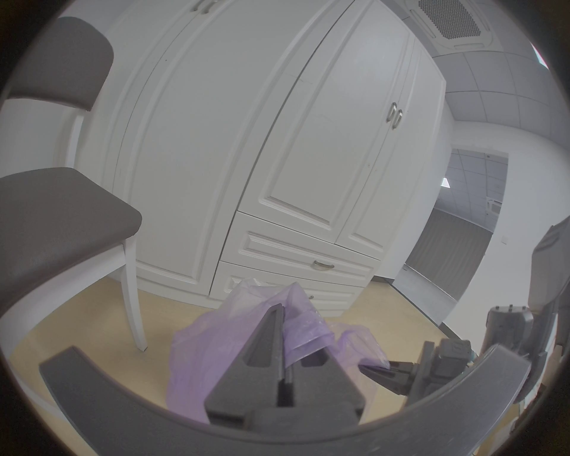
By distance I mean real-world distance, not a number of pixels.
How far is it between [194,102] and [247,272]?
557mm

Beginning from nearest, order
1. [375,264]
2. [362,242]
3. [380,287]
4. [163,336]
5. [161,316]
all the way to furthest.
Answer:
1. [163,336]
2. [161,316]
3. [362,242]
4. [375,264]
5. [380,287]

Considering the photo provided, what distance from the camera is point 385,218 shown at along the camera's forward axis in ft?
2.128

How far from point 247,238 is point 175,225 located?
229 millimetres

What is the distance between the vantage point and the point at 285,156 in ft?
1.396

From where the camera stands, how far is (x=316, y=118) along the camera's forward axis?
402mm

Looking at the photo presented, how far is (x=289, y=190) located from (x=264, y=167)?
4.09 inches

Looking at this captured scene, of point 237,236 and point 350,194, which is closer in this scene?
point 237,236

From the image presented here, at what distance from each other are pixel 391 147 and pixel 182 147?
0.746 metres

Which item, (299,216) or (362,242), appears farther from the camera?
(362,242)

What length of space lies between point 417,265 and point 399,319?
558.1 centimetres

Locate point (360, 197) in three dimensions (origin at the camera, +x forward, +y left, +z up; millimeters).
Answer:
(559, -295, 121)

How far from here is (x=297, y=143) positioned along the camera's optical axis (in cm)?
41.9

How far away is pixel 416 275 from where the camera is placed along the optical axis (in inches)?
176.54

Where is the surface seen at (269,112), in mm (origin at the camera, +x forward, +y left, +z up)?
(363, 43, 320)

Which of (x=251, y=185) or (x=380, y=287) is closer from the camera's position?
(x=251, y=185)

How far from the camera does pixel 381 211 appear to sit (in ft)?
2.046

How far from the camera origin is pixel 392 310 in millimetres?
1236

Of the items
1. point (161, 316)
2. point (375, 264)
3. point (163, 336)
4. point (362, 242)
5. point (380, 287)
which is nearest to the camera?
point (163, 336)

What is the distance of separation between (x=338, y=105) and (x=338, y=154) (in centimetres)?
16.6

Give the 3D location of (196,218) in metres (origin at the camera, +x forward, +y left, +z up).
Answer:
(0.418, 0.263, 0.030)

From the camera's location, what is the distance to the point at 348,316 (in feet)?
3.016

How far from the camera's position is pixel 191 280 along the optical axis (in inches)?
19.26
